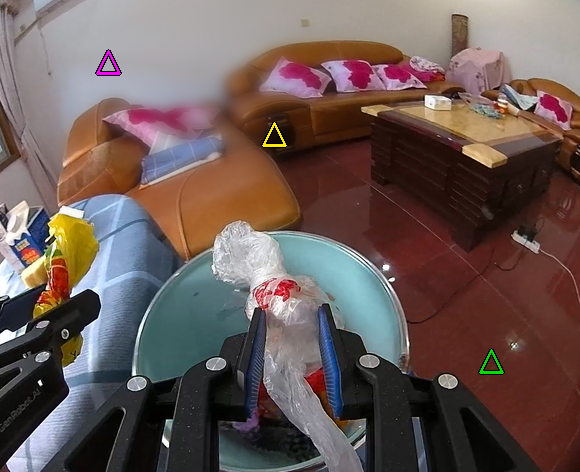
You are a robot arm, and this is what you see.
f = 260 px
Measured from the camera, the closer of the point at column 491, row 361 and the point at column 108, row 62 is the point at column 491, row 361.
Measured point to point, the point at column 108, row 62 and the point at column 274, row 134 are 1.77 m apart.
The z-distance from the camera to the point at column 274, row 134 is 1.65 m.
